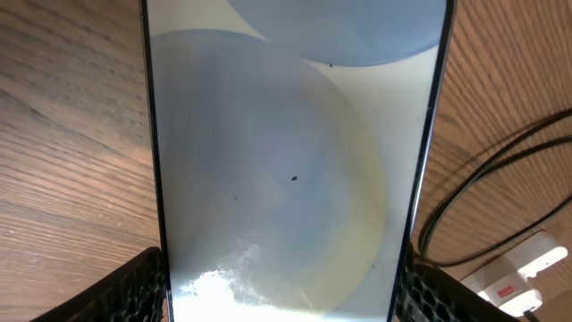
[request] Lining up with the phone at x=295, y=81 — what's the left/right and up/down move for the gripper?
[reply] Pointing the fingers straight at the phone at x=295, y=81 calls for a shift of 0.3 cm to the right and 5.8 cm up.
[request] What's the distance from my viewpoint to the phone at x=295, y=81?
[reply] The phone at x=295, y=81 is at a depth of 7.4 cm.
